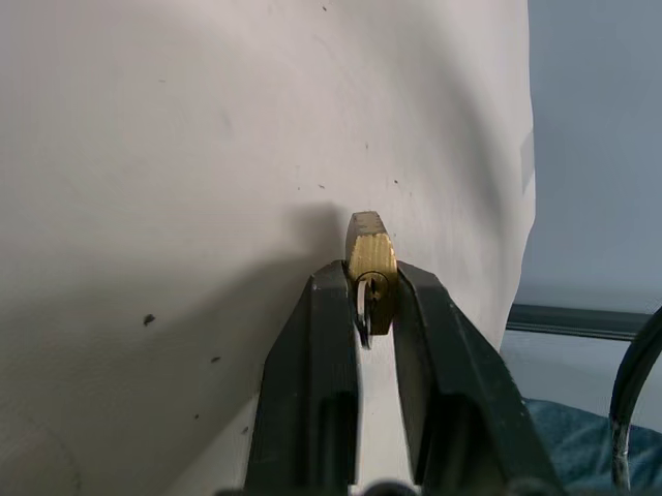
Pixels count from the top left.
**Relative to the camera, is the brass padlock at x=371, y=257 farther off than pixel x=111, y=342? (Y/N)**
Y

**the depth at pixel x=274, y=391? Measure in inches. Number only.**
2.5

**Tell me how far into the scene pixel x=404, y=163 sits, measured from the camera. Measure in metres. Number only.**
0.146

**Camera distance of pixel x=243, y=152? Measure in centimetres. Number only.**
8.2

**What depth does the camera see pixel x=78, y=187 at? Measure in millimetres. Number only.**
59

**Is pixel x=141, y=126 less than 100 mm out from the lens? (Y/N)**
Y

